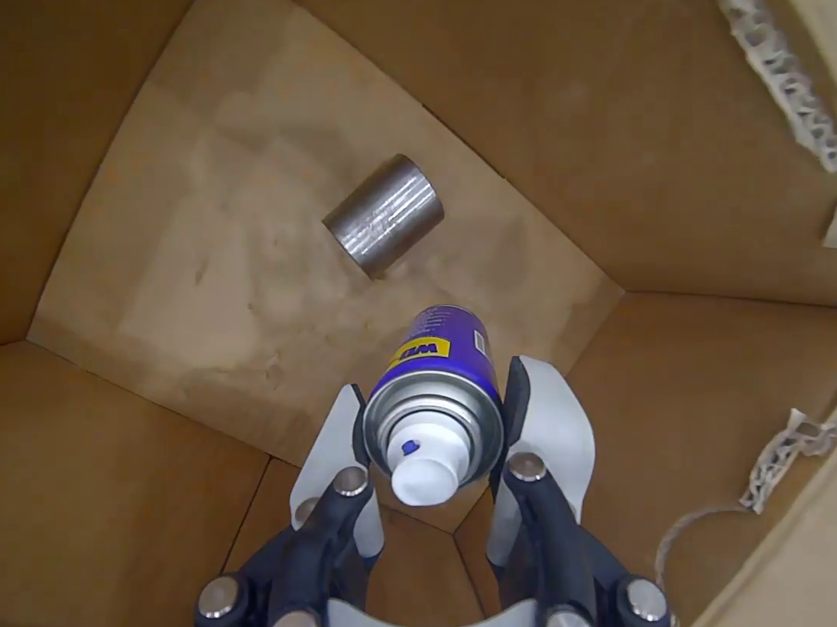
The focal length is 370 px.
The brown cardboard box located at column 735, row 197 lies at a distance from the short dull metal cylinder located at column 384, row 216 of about 14.7 centimeters.
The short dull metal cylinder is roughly 5.5 centimeters across.
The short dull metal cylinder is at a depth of 18.3 centimeters.
